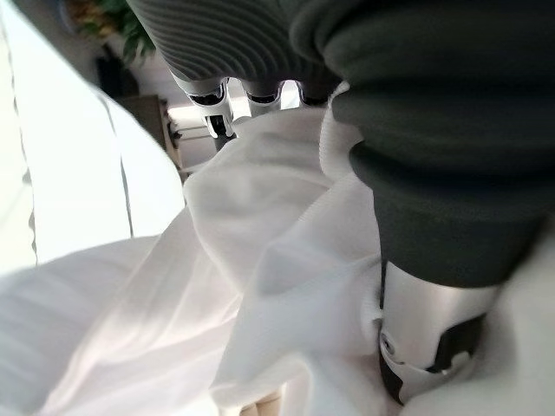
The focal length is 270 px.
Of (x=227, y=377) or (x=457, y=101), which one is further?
(x=227, y=377)

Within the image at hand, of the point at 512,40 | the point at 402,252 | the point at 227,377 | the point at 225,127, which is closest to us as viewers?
the point at 512,40

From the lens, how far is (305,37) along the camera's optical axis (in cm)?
6.0

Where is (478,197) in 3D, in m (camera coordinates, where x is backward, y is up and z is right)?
(-0.049, 0.005, 0.036)

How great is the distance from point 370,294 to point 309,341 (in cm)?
2.3

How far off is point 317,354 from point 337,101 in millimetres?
69

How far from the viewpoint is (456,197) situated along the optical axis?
0.050m

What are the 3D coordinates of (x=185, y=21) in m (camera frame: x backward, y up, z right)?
(-0.069, 0.052, -0.025)

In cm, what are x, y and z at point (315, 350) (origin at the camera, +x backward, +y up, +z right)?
(-7.9, -3.8, 0.9)

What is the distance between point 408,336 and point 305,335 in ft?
0.093

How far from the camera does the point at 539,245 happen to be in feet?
0.180

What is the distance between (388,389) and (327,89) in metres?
0.102

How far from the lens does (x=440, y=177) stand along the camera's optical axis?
0.052 meters

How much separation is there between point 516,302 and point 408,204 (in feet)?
0.113

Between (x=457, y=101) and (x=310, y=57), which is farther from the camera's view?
(x=310, y=57)

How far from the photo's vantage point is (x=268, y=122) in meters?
0.118

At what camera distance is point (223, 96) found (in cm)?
12.5

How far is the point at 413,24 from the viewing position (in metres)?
0.042

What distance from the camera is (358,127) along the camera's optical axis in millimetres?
62

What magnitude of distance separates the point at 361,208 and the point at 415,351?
42mm

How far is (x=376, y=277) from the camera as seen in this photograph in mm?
81

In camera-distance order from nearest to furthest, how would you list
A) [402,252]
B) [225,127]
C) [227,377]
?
[402,252] → [227,377] → [225,127]
